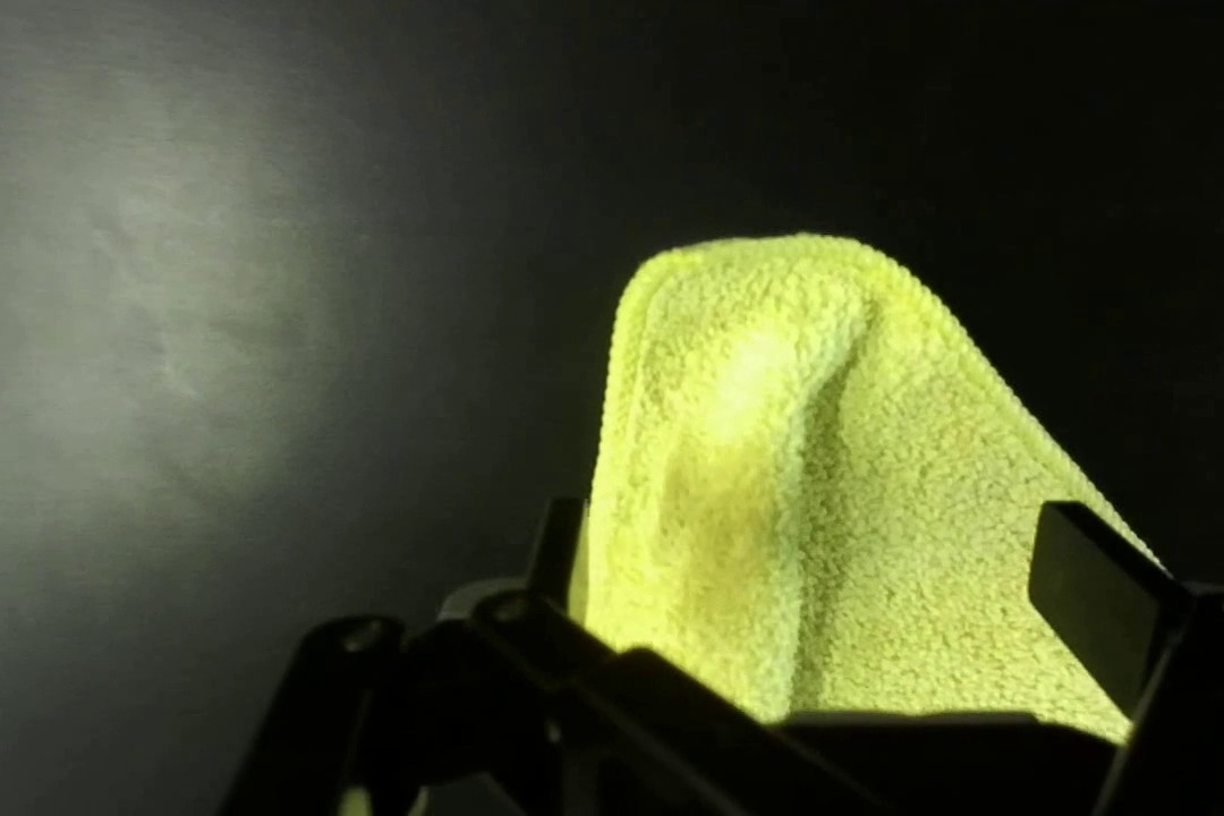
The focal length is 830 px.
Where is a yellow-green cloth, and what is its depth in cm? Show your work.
Location: (831, 466)
Edges: (596, 467), (1101, 495)
Apparent size = √((1101 − 596)² + (495 − 467)²) = 506 px
True size ≈ 11.2 cm
Distance = focal length × true size ÷ apparent size = 830 × 11.2 ÷ 506 = 18.4 cm
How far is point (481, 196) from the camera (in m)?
0.180
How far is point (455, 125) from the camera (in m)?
0.177
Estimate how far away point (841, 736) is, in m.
0.093
